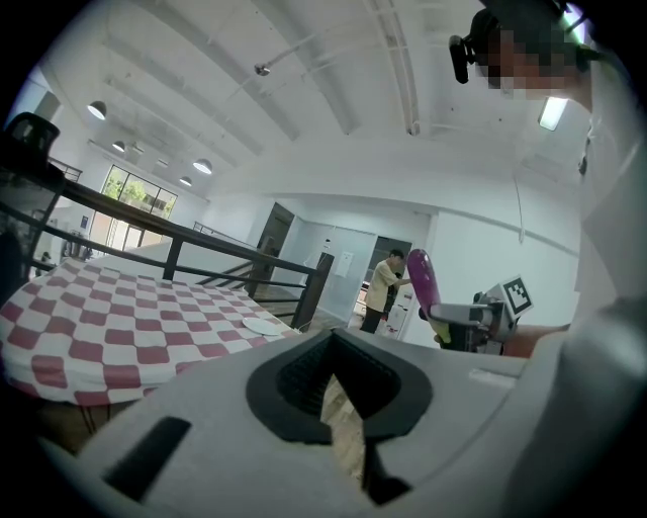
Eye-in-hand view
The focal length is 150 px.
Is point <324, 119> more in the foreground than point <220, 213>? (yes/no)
Yes.
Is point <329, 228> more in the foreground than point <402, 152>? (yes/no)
No.
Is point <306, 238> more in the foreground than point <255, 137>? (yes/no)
No.
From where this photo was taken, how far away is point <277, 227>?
4.54 m.
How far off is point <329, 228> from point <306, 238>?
0.81 m.
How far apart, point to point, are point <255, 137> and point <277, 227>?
2.65 m.
